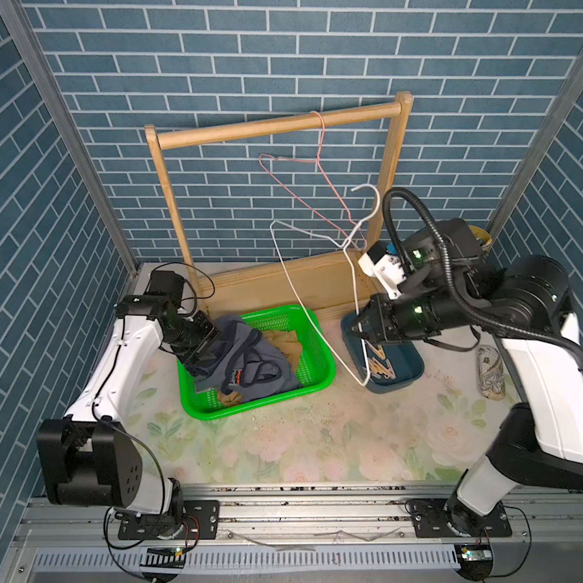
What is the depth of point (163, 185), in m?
0.708
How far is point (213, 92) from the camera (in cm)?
84.6
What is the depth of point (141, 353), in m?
0.526
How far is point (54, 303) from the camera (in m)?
0.863
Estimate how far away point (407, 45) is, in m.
0.770
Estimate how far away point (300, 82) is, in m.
0.825
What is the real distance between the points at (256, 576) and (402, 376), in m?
0.566
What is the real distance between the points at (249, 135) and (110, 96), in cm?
40.7
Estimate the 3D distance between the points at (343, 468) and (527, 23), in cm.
103.5
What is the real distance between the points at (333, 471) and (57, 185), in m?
0.947
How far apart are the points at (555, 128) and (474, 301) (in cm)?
82.4
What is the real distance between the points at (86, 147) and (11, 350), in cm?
54.6
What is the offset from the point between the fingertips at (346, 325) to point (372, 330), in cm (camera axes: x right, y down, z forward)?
1.9, -0.2, -10.3
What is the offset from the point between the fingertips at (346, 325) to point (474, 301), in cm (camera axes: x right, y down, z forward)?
9.7, -4.1, -20.7
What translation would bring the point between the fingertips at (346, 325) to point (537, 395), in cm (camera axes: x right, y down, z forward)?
18.7, 6.4, -16.8
